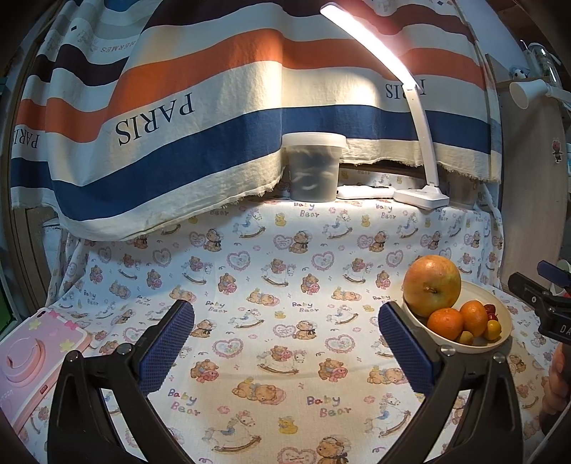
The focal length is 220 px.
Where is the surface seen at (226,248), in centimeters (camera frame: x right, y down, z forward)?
(-8.9, 1.6, 32.8)

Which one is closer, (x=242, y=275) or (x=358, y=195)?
(x=242, y=275)

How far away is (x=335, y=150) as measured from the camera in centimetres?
30.9

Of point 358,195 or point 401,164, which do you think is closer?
point 358,195

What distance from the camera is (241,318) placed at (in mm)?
282

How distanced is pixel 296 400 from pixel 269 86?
37.1 centimetres

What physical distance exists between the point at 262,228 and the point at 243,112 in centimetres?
16.6

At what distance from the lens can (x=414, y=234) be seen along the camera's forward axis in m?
0.339

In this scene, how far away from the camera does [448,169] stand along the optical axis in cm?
32.8

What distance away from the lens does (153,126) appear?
0.779ft

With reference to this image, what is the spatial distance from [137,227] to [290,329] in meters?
0.246

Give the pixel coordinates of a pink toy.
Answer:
[32,361]

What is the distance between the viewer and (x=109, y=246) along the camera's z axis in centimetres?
30.4

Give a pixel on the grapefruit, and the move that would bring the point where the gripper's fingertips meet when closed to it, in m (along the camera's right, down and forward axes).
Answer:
[432,286], offset (0.183, 0.024, 0.091)

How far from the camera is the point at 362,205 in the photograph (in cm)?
32.6

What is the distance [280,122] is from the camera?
0.293 m

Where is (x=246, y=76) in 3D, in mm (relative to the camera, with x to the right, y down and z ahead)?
(-52, -219, 233)

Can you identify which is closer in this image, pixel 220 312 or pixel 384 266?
pixel 220 312

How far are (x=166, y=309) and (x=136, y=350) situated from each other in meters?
0.265

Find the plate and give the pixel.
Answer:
[500,343]
